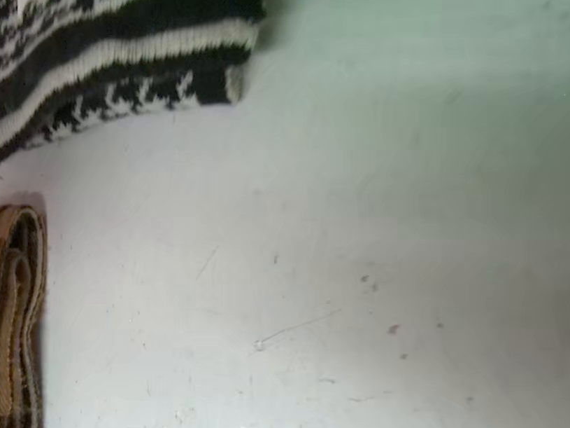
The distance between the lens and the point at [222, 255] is 22.4 centimetres.
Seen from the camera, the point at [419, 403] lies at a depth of 17.8 centimetres.
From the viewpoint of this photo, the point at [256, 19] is 21.1 centimetres away.
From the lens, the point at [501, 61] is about 19.1 centimetres away.
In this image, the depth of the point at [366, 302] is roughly 19.3 centimetres.
